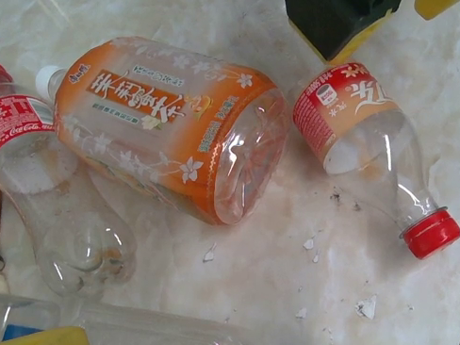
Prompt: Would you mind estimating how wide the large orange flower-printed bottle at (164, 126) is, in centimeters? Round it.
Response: 9 centimeters.

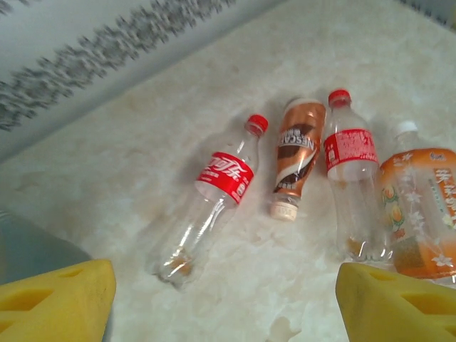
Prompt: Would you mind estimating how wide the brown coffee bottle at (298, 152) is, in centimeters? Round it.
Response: 5 centimeters.

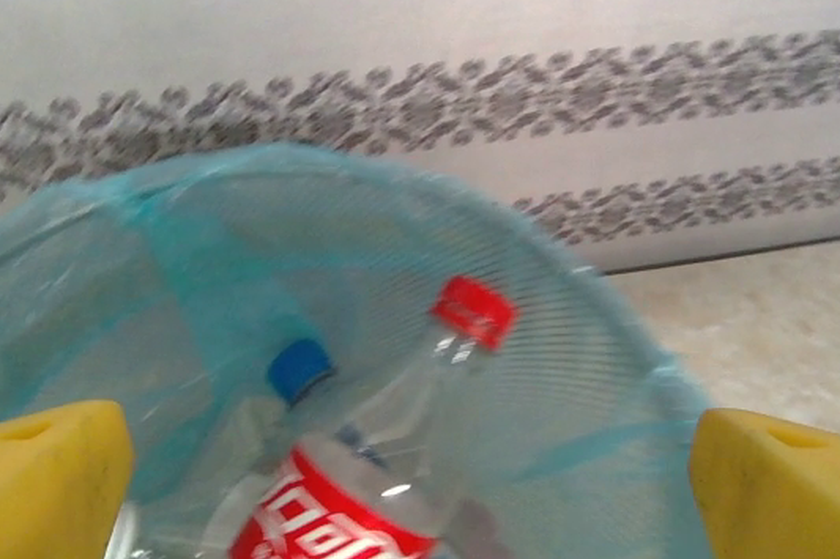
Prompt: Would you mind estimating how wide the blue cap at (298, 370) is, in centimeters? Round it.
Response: 3 centimeters.

